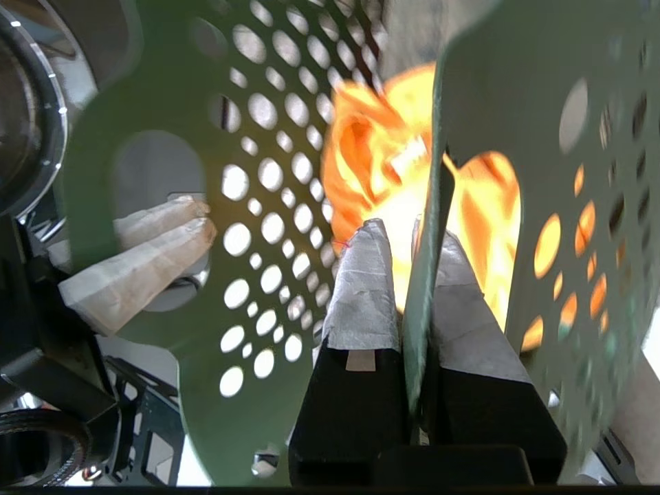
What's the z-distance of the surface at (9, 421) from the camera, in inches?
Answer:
7.3 inches
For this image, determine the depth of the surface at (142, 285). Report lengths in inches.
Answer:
8.7 inches
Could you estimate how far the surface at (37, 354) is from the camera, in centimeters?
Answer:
17.0 centimeters
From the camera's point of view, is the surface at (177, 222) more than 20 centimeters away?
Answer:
yes
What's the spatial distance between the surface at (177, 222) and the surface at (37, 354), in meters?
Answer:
0.091 meters
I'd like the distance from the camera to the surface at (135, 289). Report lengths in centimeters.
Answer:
21.8 centimeters
